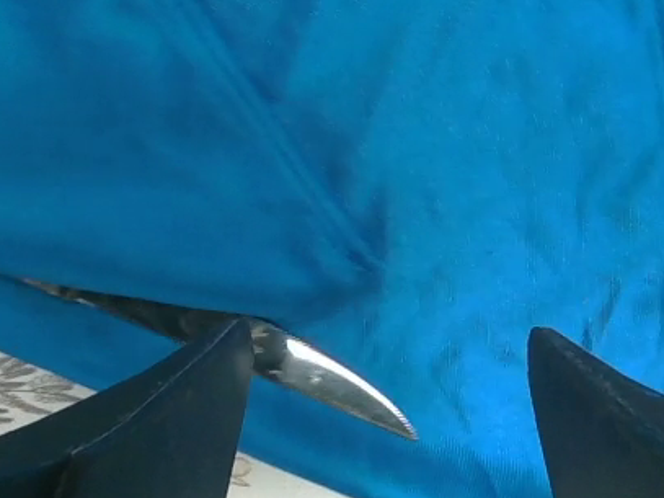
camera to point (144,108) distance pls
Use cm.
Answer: I'd estimate 20cm.
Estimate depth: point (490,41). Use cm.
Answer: Somewhere near 20cm.
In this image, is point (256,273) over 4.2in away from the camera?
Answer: yes
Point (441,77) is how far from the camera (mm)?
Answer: Somewhere near 202mm.
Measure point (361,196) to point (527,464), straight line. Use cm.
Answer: It's about 12cm.
